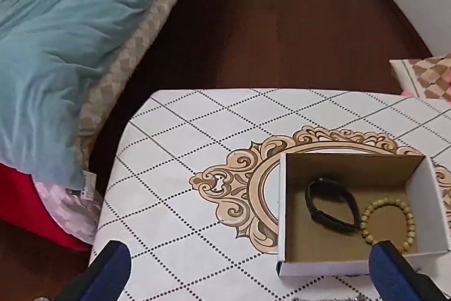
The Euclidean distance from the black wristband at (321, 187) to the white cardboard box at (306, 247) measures 76 millimeters.
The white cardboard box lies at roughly 316 millimeters from the camera.
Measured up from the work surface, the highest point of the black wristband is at 32 millimeters.
